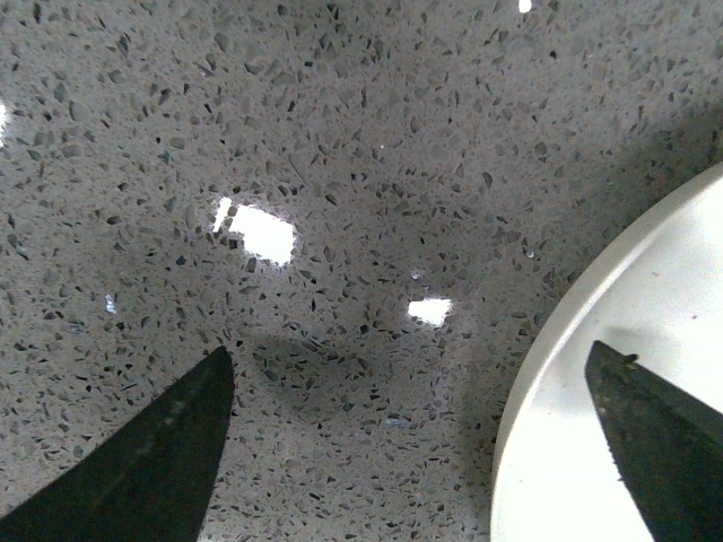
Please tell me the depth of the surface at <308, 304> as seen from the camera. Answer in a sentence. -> Its depth is about 0.103 metres.
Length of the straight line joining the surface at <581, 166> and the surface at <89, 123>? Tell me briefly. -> Roughly 0.104 metres.
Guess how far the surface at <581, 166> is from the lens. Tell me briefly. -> 0.099 metres, roughly.
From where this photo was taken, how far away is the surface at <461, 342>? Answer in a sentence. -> I'd say 0.108 metres.
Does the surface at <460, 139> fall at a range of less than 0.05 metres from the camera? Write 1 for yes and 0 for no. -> 0
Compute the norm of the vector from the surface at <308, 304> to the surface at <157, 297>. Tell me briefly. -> Looks like 0.034 metres.
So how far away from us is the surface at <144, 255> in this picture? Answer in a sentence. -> Its depth is about 0.098 metres.
